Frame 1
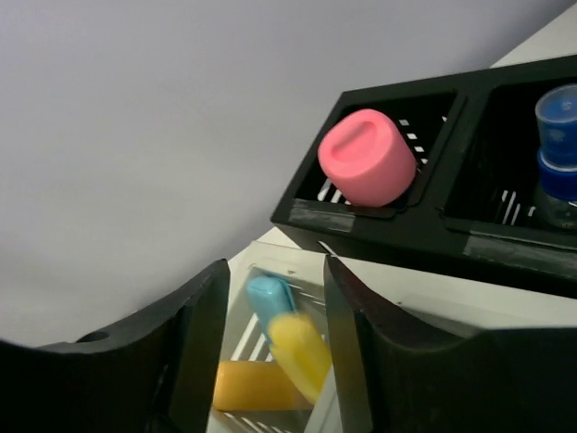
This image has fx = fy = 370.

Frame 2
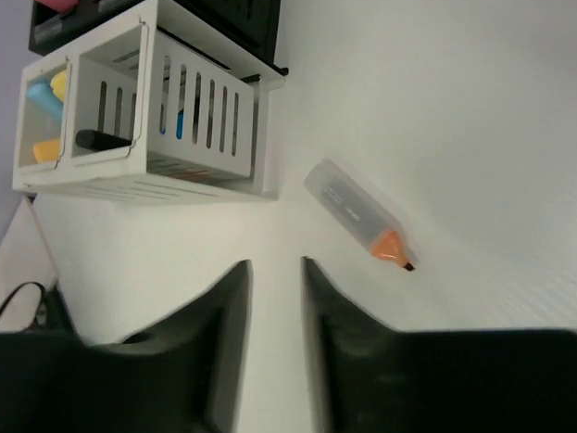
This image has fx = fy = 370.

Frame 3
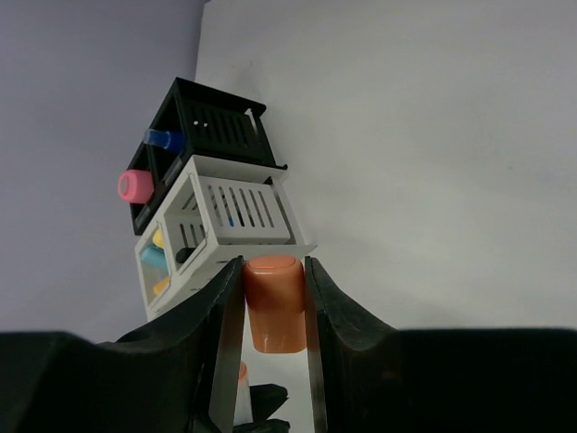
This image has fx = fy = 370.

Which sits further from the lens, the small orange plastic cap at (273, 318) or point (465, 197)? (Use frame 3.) Point (465, 197).
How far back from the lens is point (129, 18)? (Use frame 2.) Approximately 22.0 centimeters.
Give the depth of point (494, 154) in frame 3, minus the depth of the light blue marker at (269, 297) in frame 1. 8.7 centimeters.
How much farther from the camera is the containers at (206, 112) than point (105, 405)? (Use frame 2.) Approximately 21.0 centimeters.
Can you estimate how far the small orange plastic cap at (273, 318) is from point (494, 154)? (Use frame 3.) Approximately 22.5 centimeters.
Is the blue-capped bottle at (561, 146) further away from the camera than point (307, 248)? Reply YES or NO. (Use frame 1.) NO.
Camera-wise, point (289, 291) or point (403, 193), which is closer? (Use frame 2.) Point (403, 193).
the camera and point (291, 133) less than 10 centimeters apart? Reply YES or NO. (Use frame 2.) NO.
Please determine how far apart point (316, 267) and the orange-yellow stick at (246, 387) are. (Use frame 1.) Approximately 6.7 centimeters.
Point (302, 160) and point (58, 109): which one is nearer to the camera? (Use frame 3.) Point (302, 160).
